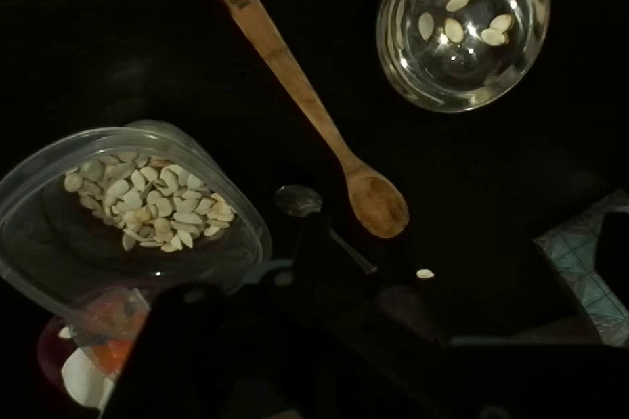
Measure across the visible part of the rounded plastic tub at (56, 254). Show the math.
Real size ≈ 15.9 cm
Edge pixels: (7, 281), (226, 178)
Size in pixels = √((226 − 7)² + (281 − 178)²) = 242 px
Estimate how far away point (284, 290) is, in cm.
11.1
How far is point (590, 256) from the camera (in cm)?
49.5
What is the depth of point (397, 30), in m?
0.354
